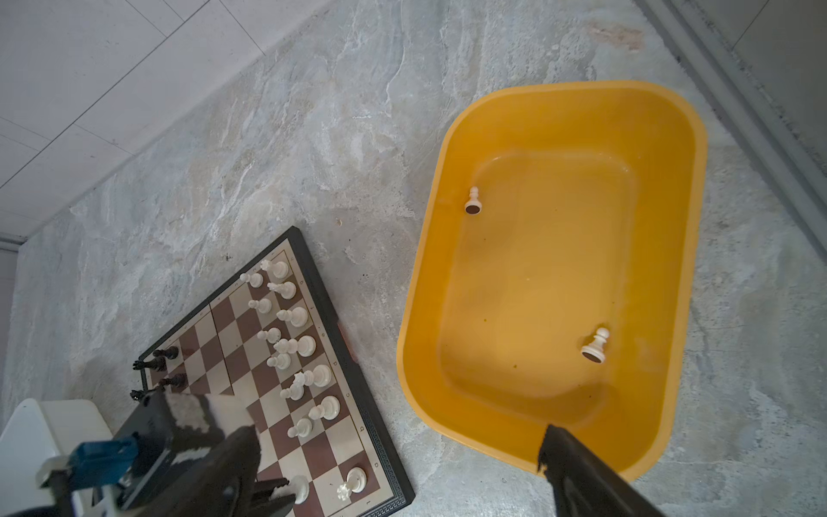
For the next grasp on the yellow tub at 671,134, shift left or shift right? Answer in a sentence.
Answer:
The yellow tub at 671,134 is positioned to the gripper's right.
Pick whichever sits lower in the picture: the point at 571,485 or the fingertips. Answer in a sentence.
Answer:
In the picture, the point at 571,485 appears lower than the fingertips.
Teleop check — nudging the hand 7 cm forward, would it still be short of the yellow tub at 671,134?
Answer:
yes
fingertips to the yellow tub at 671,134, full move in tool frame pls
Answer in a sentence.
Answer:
In the gripper's own frame, the offset from the fingertips to the yellow tub at 671,134 is 18.3 cm right, 8.1 cm up and 14.8 cm forward.
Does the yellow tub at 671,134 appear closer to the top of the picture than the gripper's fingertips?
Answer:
Yes.
